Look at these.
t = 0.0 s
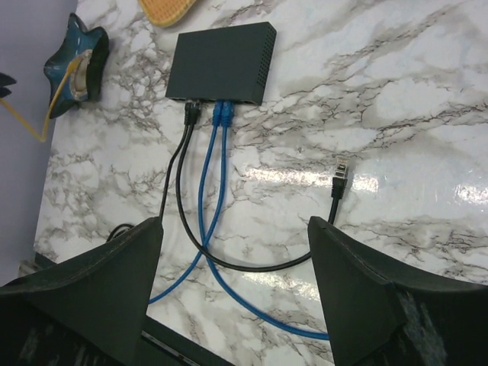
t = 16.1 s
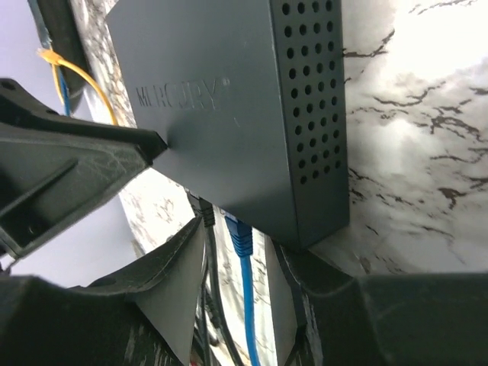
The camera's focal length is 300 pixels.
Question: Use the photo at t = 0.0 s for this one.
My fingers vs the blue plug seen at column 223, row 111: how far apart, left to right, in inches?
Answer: My estimate is 0.8 inches left.

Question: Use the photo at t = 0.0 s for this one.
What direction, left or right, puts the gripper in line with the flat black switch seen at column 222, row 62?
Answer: Left for the flat black switch seen at column 222, row 62.

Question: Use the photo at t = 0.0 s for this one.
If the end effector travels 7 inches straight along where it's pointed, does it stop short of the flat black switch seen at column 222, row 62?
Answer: yes

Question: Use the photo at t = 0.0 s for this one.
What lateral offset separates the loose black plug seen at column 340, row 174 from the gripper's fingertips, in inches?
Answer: About 4.1 inches right.

